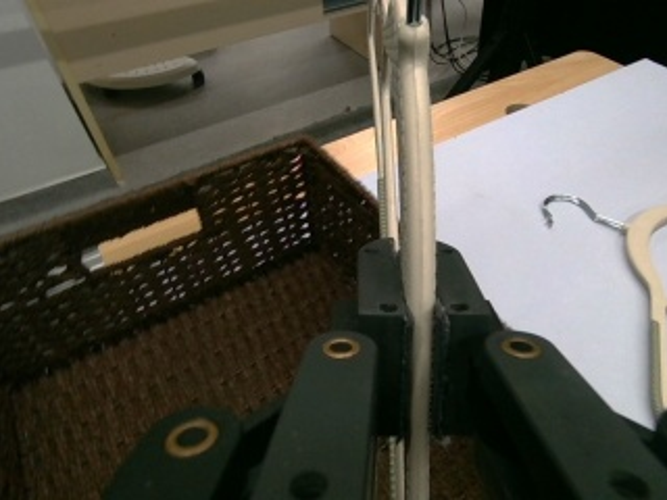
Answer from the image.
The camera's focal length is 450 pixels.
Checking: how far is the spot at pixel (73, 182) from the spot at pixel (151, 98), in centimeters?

57.2

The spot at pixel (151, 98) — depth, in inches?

70.2

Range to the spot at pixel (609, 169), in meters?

0.491

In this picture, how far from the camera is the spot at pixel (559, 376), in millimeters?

64

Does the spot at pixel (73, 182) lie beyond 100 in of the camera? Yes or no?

no

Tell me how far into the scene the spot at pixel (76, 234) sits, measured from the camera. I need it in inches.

11.6

